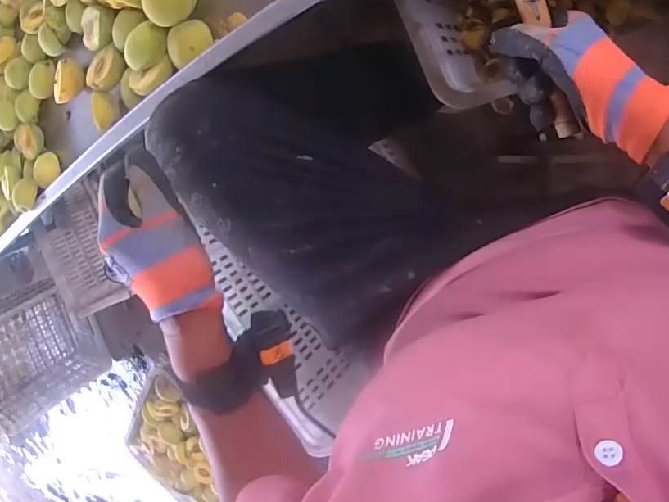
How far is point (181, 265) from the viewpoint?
0.351 metres

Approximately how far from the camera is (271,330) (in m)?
0.399

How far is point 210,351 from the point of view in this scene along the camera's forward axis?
361 millimetres

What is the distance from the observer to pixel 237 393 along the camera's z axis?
1.242 ft

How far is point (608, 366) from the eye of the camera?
18.2cm

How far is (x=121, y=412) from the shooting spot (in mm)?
2047

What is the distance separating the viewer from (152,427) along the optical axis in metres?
1.155

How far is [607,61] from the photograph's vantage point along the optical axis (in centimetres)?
27.6
